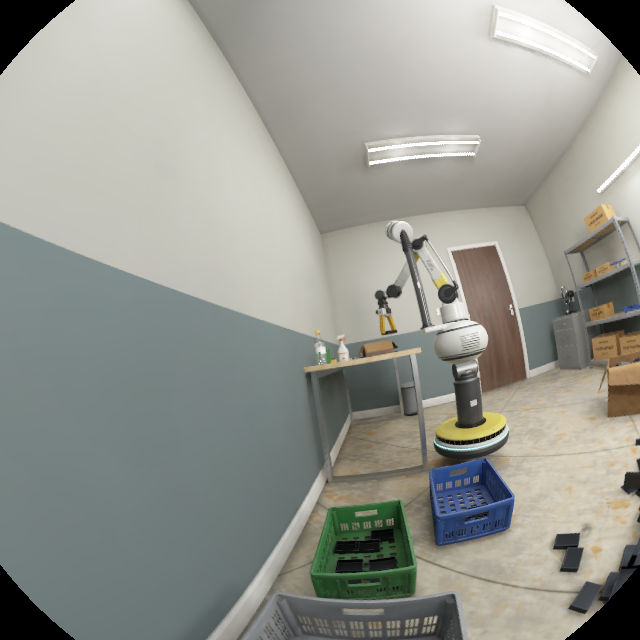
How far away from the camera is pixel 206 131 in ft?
2.26

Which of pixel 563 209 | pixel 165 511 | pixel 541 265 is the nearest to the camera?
pixel 165 511

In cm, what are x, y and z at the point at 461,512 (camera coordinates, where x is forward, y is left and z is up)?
(53.9, -48.1, -65.4)

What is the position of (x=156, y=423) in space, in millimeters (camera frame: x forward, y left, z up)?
(383, 331, -210)

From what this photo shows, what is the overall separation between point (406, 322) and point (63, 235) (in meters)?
3.19

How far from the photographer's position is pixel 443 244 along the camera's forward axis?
3.02 metres

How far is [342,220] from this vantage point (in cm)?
315.7

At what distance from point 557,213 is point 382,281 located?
298.0cm

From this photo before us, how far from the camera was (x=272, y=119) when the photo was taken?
144.3 cm

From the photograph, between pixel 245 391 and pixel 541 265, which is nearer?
pixel 245 391

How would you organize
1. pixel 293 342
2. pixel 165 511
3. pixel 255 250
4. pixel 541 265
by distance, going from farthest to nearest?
1. pixel 541 265
2. pixel 293 342
3. pixel 255 250
4. pixel 165 511

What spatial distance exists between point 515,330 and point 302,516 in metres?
3.39

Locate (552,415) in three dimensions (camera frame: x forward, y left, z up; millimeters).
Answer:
(1159, -1808, -743)

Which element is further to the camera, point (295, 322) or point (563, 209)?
point (563, 209)

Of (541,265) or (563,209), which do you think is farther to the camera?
(541,265)

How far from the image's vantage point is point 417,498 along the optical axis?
923 mm

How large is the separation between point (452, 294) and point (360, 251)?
86.38 inches

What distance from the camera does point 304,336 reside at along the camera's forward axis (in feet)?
5.26

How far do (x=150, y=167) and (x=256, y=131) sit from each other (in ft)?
4.09

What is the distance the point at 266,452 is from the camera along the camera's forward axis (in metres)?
0.79

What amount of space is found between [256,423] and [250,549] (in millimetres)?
451

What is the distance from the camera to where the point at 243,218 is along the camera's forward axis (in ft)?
3.19

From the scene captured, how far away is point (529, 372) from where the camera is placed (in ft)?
8.06
